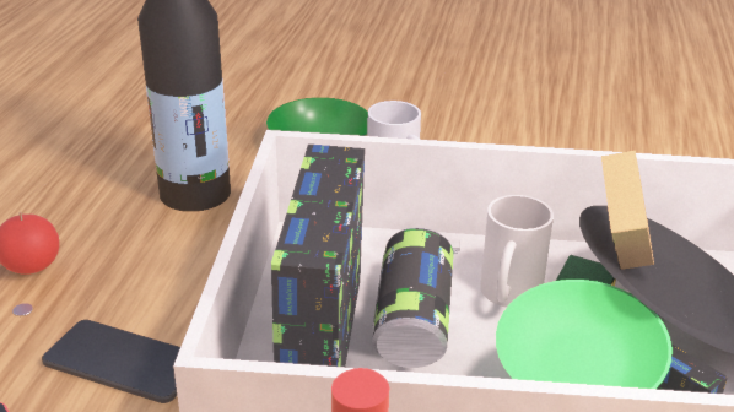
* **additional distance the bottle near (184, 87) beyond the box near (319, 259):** 11.1 in.
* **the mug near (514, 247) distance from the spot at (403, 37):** 29.6 in.
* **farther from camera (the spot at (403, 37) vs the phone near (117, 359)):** The spot at (403, 37).
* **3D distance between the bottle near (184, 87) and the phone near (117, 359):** 12.7 in.
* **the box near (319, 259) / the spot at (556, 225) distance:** 16.1 in.
